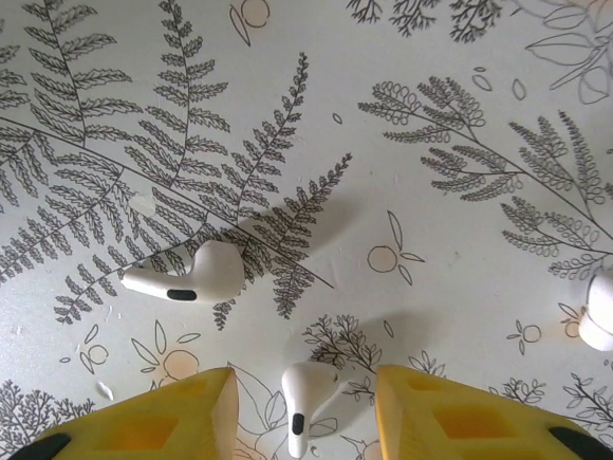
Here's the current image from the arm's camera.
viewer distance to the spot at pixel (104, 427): 65 mm
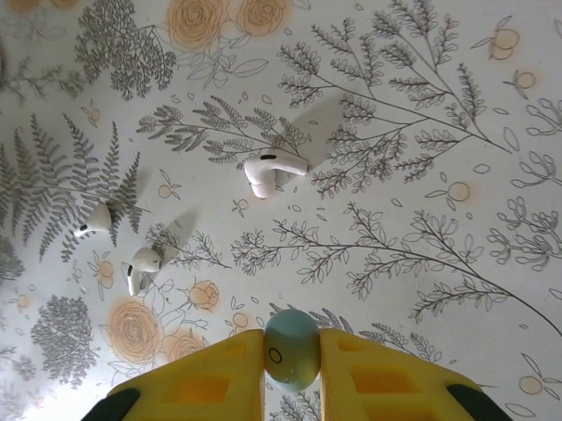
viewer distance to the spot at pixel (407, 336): 172 mm
